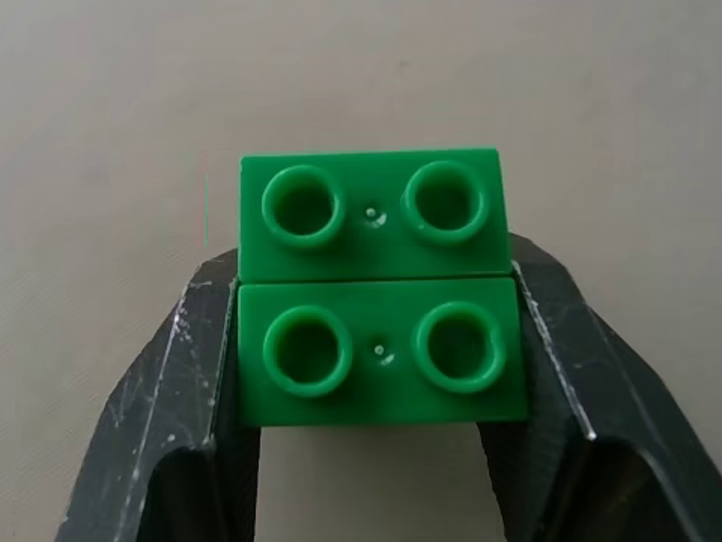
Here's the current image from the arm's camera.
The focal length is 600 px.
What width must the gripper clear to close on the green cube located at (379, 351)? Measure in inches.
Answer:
roughly 0.7 inches
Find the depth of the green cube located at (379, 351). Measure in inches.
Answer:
It's 2.8 inches away.
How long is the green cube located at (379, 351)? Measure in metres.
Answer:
Approximately 0.034 metres.
